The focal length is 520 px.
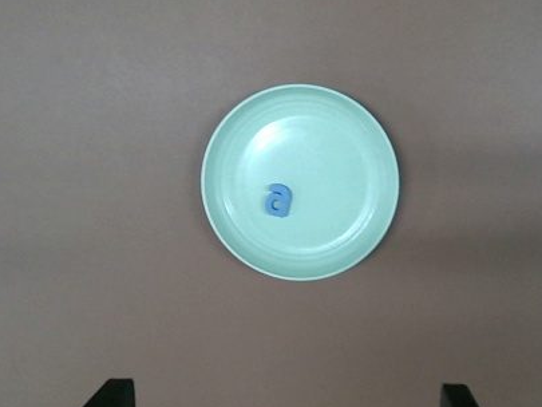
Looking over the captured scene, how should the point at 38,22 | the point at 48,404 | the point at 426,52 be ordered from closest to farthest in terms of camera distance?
the point at 426,52, the point at 38,22, the point at 48,404

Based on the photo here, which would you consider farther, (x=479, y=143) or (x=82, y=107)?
(x=82, y=107)

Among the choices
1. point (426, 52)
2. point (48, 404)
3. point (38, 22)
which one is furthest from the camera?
point (48, 404)

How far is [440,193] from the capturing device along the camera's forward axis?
1.762ft

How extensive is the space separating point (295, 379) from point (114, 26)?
42.6cm

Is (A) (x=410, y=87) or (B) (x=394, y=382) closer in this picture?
(A) (x=410, y=87)

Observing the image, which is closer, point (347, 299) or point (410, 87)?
point (410, 87)

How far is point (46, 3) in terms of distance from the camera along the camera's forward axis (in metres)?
0.549

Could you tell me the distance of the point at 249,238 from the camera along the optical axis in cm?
55.6

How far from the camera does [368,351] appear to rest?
1.884ft

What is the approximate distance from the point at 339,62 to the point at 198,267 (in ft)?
0.870

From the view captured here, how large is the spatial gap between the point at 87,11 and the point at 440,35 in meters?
0.358

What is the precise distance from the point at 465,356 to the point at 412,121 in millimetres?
271

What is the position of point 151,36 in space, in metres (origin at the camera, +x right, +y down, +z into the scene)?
(-0.120, -0.169, 0.543)

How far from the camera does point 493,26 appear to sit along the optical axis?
50.5 cm

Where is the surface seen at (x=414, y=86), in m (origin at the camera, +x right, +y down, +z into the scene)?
(0.147, -0.120, 0.523)

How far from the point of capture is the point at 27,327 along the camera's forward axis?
2.007 feet

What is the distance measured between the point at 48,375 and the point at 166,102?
1.132 feet

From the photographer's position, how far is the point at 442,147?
1.737 ft

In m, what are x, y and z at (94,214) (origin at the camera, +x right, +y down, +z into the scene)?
(-0.190, 0.013, 0.581)

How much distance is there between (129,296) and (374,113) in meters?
0.335

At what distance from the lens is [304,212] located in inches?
21.66

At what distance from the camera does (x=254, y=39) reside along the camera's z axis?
533mm
